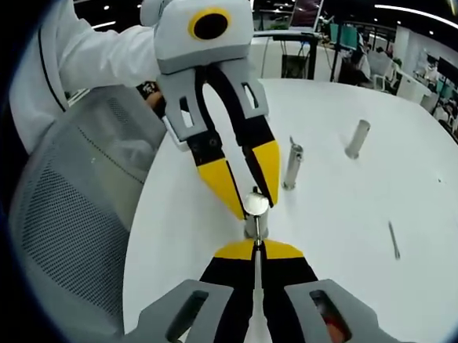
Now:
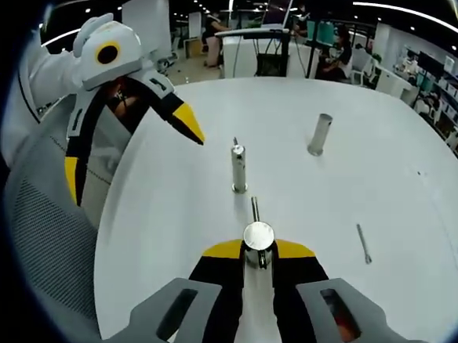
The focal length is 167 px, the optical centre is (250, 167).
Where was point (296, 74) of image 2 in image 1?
[321, 77]
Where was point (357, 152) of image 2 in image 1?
[387, 157]
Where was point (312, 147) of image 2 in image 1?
[349, 150]
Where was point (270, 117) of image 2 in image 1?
[309, 120]
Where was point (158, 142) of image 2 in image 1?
hidden
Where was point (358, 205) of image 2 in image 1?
[389, 206]
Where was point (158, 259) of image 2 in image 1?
[207, 253]
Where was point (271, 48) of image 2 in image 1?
[296, 50]
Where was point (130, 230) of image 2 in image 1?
[173, 223]
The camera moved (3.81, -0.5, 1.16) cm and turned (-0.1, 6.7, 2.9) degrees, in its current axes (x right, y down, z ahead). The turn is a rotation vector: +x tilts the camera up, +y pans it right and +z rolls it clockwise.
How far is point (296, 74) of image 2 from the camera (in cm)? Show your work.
In image 1: (321, 77)
Lens distortion: too large to triangulate
Depth ≈ 176.5 cm
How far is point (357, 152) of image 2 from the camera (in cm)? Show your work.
In image 1: (387, 157)
Lens distortion: too large to triangulate
Depth ≈ 25.7 cm
